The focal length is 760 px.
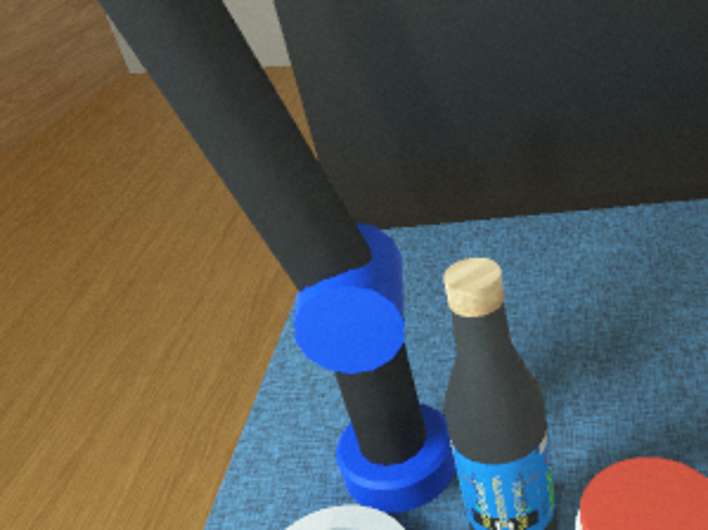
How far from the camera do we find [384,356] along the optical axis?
485 mm

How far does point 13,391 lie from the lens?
7.428 feet

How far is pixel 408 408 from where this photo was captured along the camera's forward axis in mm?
539

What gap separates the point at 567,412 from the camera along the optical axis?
1.987 feet

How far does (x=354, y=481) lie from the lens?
1.830 ft

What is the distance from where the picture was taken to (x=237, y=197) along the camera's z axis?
1.469ft

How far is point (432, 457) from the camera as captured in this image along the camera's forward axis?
0.55m

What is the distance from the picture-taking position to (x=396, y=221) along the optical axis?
3.361ft

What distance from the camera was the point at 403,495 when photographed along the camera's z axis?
0.55 m
